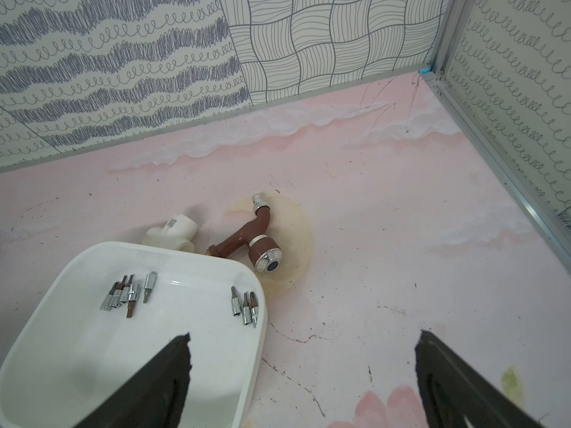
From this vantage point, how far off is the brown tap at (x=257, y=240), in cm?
29.9 cm.

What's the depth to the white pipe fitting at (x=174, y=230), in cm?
32.5 cm.

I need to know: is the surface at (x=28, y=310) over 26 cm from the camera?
Yep.

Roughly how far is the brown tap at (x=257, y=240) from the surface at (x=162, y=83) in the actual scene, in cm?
34.2 cm.

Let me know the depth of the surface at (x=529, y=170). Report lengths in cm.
35.2 cm.

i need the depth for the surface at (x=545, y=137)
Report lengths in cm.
31.7 cm.

